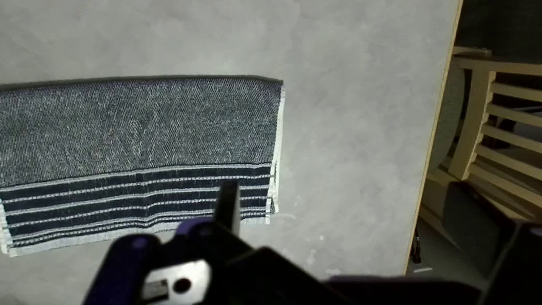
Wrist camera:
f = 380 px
Going straight from point column 267, row 150 to the whole towel seen at column 124, row 129 covers 0.21 m.
Looking at the whole towel seen at column 124, row 129 and point column 470, row 57, the one further back is point column 470, row 57.
Behind point column 451, row 212, at a greater camera distance, sits point column 381, row 156, by 0.52 m.
The distance from the camera to point column 430, row 239 is 1.20 m.
The depth of point column 267, row 150 is 0.60 m.
Measured in 3D, the distance from point column 381, row 156 to point column 428, row 57 is 0.19 m.
Seen from the camera, point column 447, row 94 lies at a depth of 1.02 m.
Along the camera's viewing axis, point column 428, row 57 is 0.63 m out.
